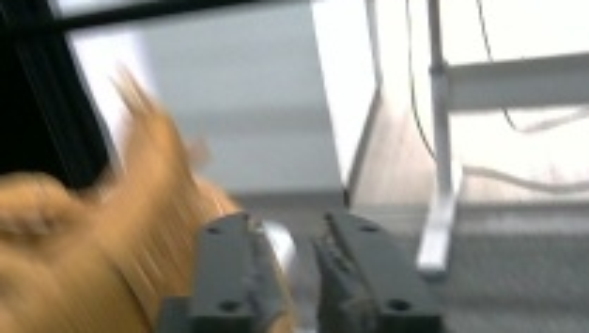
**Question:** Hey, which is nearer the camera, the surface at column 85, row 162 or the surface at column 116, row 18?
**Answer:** the surface at column 116, row 18

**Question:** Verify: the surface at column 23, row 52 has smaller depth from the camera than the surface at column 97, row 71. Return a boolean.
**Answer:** true

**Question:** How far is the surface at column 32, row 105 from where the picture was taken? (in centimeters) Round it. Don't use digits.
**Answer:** one hundred thirty-five centimetres

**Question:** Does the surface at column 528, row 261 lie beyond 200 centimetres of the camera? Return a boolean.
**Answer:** false

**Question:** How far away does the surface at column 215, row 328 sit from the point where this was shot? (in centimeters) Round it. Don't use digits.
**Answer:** eight centimetres

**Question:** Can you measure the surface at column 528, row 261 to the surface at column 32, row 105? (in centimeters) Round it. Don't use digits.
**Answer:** one hundred twenty-two centimetres

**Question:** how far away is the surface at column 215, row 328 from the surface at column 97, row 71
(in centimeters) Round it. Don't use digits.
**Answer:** one hundred eighty-four centimetres

